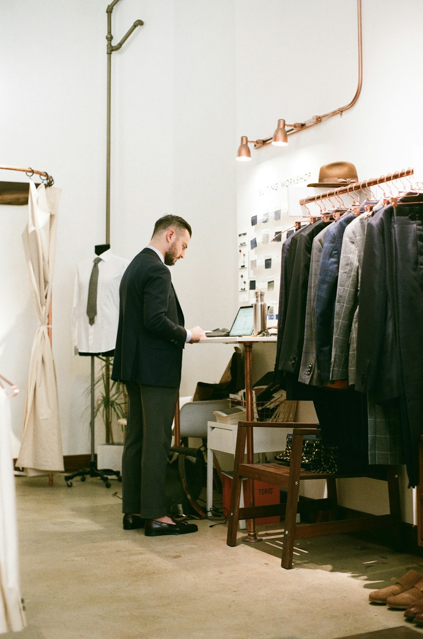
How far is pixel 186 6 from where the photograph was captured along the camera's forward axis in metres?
5.65

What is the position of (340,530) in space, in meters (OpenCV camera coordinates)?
(0.58, 0.95, 3.02)

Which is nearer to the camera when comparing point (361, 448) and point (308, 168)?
point (361, 448)

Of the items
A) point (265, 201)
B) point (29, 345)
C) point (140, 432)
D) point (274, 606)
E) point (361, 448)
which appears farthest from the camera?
point (29, 345)

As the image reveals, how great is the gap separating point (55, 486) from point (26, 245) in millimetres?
1804

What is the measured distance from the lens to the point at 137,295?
3537 mm

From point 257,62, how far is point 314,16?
0.64m

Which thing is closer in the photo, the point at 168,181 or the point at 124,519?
the point at 124,519

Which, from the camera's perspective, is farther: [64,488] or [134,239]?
[134,239]

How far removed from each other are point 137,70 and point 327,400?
3993mm

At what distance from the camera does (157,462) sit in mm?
3479

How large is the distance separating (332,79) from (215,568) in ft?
9.02

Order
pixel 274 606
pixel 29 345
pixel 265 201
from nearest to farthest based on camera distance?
pixel 274 606 → pixel 265 201 → pixel 29 345

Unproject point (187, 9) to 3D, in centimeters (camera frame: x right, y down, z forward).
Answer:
(-20, -261, 564)

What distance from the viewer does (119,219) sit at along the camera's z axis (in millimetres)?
5887

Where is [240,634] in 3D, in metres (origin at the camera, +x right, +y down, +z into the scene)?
(0.09, 1.02, 2.16)

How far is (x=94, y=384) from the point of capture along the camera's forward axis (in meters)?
5.24

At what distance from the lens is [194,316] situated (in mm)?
5488

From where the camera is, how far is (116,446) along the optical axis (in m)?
5.27

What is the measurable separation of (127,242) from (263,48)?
2.05m

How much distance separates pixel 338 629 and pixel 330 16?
10.8 feet

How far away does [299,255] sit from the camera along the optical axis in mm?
3111

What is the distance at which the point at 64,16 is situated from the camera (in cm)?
586
